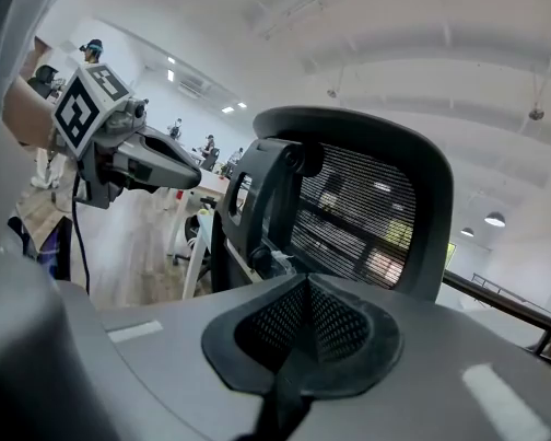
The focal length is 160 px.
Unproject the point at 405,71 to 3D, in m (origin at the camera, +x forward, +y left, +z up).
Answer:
(1.444, -1.977, 2.339)

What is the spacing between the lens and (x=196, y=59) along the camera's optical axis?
1.811 m

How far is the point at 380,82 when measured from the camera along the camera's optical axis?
191.8cm

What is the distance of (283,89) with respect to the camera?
2643 mm

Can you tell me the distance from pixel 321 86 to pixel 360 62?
1.085 meters

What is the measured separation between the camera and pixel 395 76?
5.354 ft

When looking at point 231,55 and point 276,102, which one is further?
point 276,102

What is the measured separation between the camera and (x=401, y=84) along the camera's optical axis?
171.7 centimetres

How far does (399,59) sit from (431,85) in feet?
2.449

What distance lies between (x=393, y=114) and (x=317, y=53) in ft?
6.664

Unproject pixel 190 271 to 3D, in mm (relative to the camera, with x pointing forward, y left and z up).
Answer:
(918, 485, -298)

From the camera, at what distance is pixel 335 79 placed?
237.9cm

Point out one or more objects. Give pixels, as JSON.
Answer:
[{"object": "chair", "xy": [360, 212]}]

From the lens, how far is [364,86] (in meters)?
2.213

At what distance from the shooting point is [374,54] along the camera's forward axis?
145.5 cm

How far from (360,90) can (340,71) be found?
0.563 m
